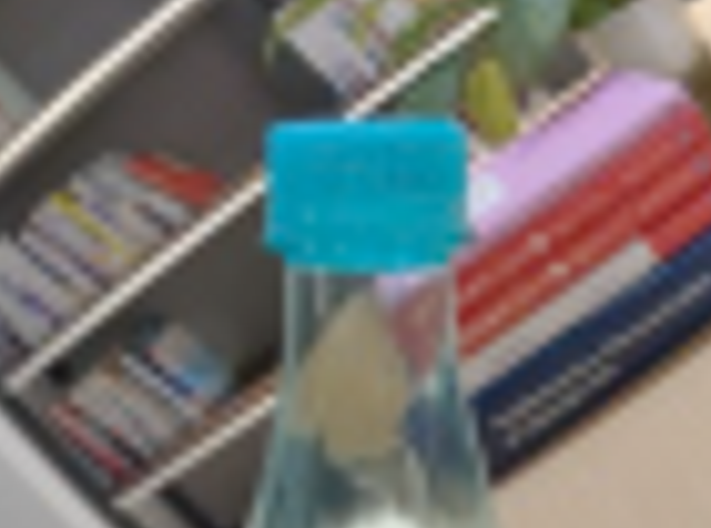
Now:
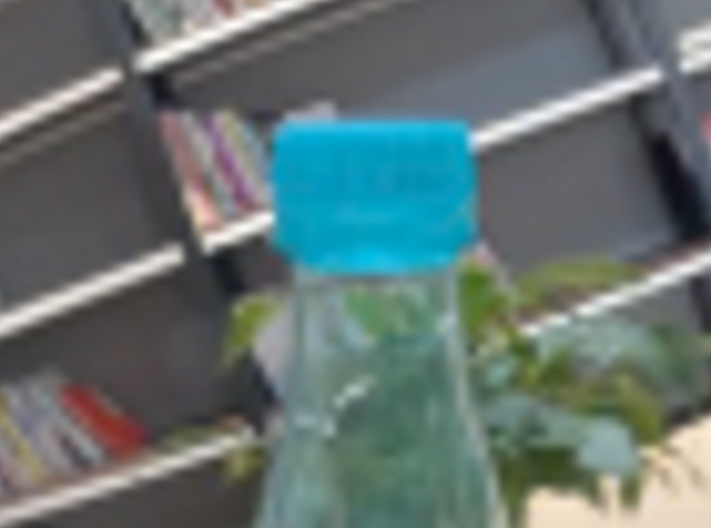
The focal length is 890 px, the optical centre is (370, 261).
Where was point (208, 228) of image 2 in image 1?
out of view
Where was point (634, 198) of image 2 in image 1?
out of view
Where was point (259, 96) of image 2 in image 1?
out of view
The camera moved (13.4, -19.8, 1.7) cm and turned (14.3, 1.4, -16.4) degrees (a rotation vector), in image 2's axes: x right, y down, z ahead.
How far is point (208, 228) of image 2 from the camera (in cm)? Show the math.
Same point in image 1: out of view, so can't triangulate
Depth: about 187.3 cm
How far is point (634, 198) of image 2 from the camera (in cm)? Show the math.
Same point in image 1: out of view, so can't triangulate
Depth: about 210.3 cm
